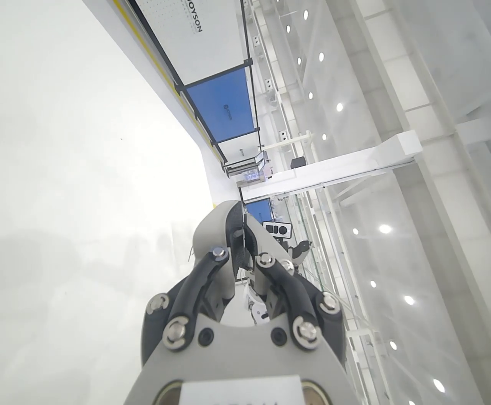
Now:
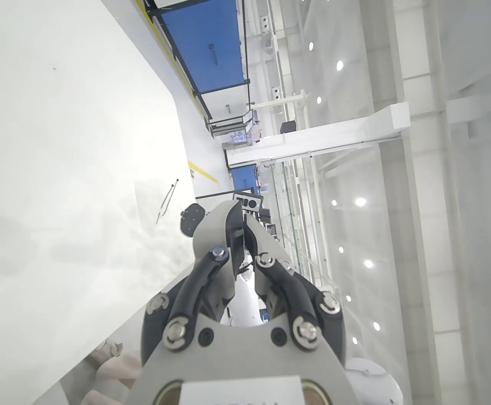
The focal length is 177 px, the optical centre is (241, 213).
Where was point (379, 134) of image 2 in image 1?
[391, 161]
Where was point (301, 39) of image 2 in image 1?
[301, 91]
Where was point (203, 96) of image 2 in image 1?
[219, 144]
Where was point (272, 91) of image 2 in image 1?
[279, 134]
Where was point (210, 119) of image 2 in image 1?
[225, 162]
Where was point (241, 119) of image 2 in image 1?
[253, 160]
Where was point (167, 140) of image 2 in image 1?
[195, 184]
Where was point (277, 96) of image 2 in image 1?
[285, 138]
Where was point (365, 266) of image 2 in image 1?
[406, 303]
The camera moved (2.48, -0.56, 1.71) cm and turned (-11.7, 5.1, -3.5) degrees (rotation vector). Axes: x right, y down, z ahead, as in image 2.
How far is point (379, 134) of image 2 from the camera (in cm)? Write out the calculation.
In image 1: (391, 161)
Lens distortion: small
With the camera's turn undone = (391, 161) rotated by (11.7, -5.1, 3.5) degrees = (380, 133)
Shift in x = 380 - 379 = 1 px, too small to triangulate
Estimated depth ≈ 221.9 cm
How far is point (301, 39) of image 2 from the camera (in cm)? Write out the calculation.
In image 1: (301, 91)
Lens distortion: too large to triangulate
Estimated depth ≈ 379.6 cm
